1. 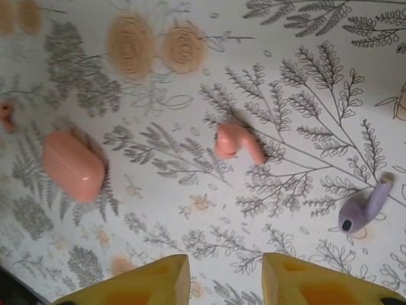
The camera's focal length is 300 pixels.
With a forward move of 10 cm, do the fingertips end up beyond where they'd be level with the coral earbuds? yes
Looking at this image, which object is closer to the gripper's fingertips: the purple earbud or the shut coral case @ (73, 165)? purple earbud
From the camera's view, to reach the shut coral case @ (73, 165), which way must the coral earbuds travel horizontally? left
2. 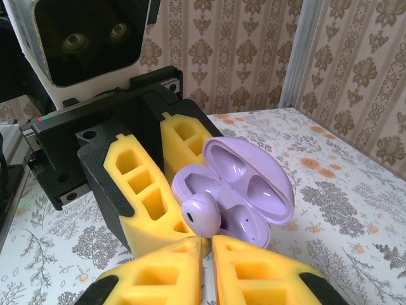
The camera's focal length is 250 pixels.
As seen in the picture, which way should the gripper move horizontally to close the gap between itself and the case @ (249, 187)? right
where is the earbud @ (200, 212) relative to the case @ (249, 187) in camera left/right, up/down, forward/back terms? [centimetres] 2.0 left, 0.7 down, 1.4 back
